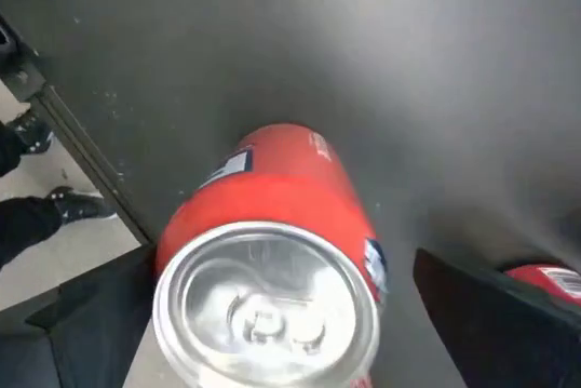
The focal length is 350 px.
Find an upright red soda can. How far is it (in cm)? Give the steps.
Location: (266, 291)
Edge pixels: (157, 255), (382, 255)
Apparent size = 382 - 157 = 225 px
Physical size ~ 5.8 cm
Depth = focal length * physical size / apparent size = 350 * 5.8 / 225 = 9.0 cm
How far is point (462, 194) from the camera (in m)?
0.188
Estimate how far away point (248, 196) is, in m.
0.085
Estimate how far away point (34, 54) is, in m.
0.192
